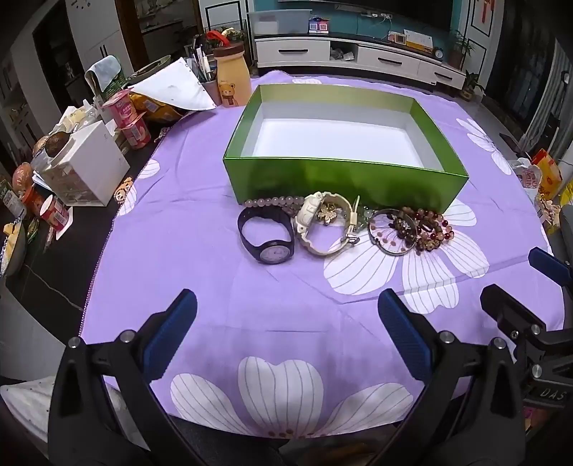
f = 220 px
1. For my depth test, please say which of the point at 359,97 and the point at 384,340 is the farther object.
The point at 359,97
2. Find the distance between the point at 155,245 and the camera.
9.4 inches
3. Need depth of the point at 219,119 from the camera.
15.1 inches
